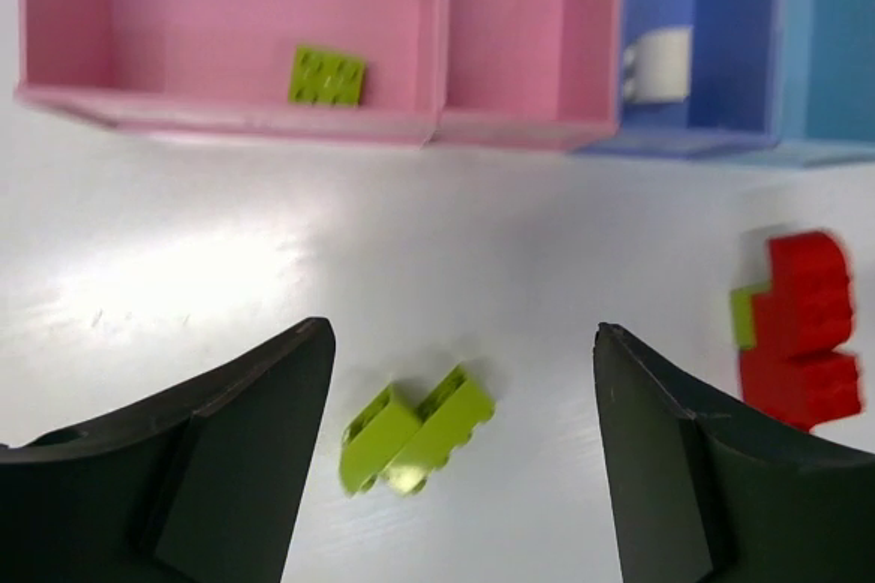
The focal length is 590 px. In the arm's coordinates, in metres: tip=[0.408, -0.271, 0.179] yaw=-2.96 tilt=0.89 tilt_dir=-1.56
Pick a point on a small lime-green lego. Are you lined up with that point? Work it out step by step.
Small lime-green lego: pixel (327, 77)
Where the gripper would land if lowered straight down: (404, 297)
Offset right in the picture ≈ -0.039 m
Offset up in the picture ≈ 0.103 m
Picture right, in the arm's axes = (cos(yaw), sin(yaw)) = (cos(-2.96), sin(-2.96)) = (-0.984, -0.181)
Picture up, in the arm's axes = (-sin(yaw), cos(yaw)) = (0.181, -0.984)
Move = offset right × picture right + offset up × picture up = -0.039 × (-0.984, -0.181) + 0.103 × (0.181, -0.984) = (0.057, -0.094) m
Target = tip + move = (0.408, -0.271) + (0.057, -0.094) = (0.465, -0.365) m
Length of the move = √(0.057² + (-0.094)²) = 0.110 m
Lined up (within 0.02 m)? 0.110 ≥ 0.02, so no
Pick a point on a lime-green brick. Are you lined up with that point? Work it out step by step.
Lime-green brick: pixel (740, 300)
Where the gripper would land if lowered straight down: (404, 297)
Offset right in the picture ≈ 0.188 m
Offset up in the picture ≈ -0.002 m
Picture right, in the arm's axes = (cos(yaw), sin(yaw)) = (cos(-2.96), sin(-2.96)) = (-0.984, -0.181)
Picture up, in the arm's axes = (-sin(yaw), cos(yaw)) = (0.181, -0.984)
Move = offset right × picture right + offset up × picture up = 0.188 × (-0.984, -0.181) + (-0.002) × (0.181, -0.984) = (-0.185, -0.032) m
Target = tip + move = (0.408, -0.271) + (-0.185, -0.032) = (0.223, -0.303) m
Length of the move = √((-0.185)² + (-0.032)²) = 0.188 m
Lined up (within 0.02 m)? 0.188 ≥ 0.02, so no
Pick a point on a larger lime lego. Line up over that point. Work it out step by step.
Larger lime lego: pixel (394, 442)
Where the gripper would land if lowered straight down: (404, 297)
Offset right in the picture ≈ -0.007 m
Offset up in the picture ≈ -0.067 m
Picture right, in the arm's axes = (cos(yaw), sin(yaw)) = (cos(-2.96), sin(-2.96)) = (-0.984, -0.181)
Picture up, in the arm's axes = (-sin(yaw), cos(yaw)) = (0.181, -0.984)
Move = offset right × picture right + offset up × picture up = -0.007 × (-0.984, -0.181) + (-0.067) × (0.181, -0.984) = (-0.005, 0.067) m
Target = tip + move = (0.408, -0.271) + (-0.005, 0.067) = (0.403, -0.204) m
Length of the move = √((-0.005)² + 0.067²) = 0.067 m
Lined up before moving (within 0.02 m)? 0.067 ≥ 0.02, so no
